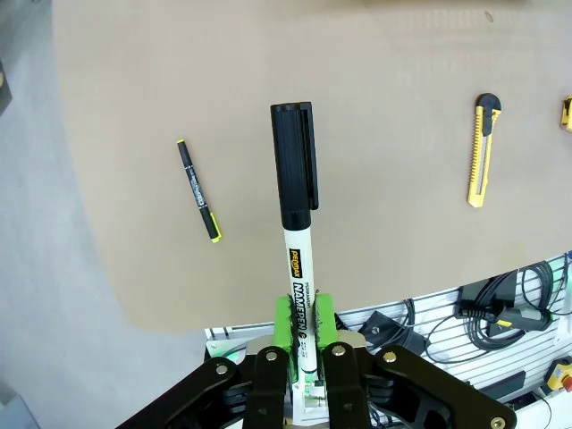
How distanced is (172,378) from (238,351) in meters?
1.380

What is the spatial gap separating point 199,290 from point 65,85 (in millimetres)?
362

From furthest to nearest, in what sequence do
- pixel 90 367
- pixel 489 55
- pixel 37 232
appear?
pixel 90 367, pixel 37 232, pixel 489 55

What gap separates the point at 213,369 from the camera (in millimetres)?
101

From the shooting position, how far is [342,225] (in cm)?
39.1

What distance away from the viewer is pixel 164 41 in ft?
1.131

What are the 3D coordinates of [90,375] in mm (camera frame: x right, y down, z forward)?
(-1322, 1083, 1743)

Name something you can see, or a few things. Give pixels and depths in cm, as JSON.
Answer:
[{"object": "white-barrelled marker", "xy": [295, 179], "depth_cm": 11.6}]

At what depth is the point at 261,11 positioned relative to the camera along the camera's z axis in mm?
328

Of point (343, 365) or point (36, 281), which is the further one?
point (36, 281)

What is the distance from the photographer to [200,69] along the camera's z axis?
1.156 feet

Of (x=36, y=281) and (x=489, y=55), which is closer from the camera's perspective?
(x=489, y=55)

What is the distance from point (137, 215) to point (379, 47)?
37.5 cm

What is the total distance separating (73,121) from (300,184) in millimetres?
423

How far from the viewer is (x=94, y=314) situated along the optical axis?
157.2 centimetres

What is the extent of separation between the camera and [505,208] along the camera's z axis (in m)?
0.368

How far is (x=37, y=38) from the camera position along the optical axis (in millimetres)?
1144

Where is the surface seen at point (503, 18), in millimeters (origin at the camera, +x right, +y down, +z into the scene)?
(292, -265, 298)
